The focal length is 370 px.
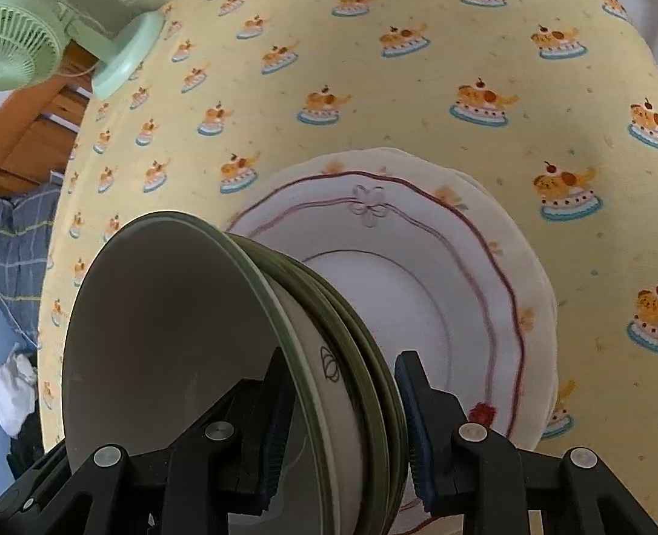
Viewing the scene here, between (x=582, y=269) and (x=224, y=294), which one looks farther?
(x=582, y=269)

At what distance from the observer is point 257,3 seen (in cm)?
33.8

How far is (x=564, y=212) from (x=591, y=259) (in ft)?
0.097

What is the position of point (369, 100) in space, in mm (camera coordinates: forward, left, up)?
(242, -27, 116)

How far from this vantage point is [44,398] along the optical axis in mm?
387

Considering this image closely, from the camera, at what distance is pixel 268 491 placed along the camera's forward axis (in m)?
0.068

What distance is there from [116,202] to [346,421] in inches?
15.39

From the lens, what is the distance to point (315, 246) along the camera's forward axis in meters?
0.195

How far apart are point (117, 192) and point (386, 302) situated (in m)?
0.342

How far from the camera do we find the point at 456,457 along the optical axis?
0.073 meters

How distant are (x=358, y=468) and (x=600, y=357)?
0.482 feet

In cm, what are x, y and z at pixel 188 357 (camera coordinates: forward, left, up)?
(14.4, 5.9, -3.7)

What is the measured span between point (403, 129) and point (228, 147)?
0.149 m

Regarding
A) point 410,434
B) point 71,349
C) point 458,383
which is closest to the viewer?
point 410,434

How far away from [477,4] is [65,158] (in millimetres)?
1122

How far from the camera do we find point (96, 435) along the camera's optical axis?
0.398ft

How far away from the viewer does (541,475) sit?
0.214 feet

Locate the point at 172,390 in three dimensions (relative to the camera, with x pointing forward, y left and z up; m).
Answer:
(0.143, 0.067, -0.052)

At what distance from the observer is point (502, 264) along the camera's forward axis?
14.0 centimetres

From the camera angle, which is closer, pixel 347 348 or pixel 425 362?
pixel 347 348

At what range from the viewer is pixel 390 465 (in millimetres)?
87

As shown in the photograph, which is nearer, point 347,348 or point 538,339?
point 347,348

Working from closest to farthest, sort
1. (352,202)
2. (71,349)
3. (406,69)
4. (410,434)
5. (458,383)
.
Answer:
(410,434) → (71,349) → (458,383) → (352,202) → (406,69)
